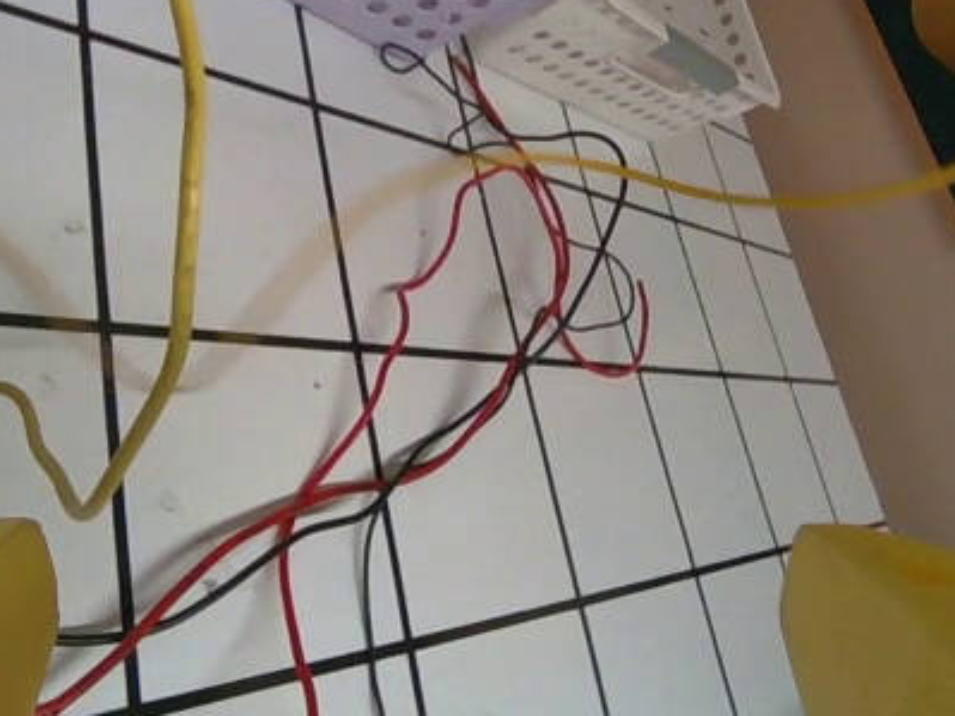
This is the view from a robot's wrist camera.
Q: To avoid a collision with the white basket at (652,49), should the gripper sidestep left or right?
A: left
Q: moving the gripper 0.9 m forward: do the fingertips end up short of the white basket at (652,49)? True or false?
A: false
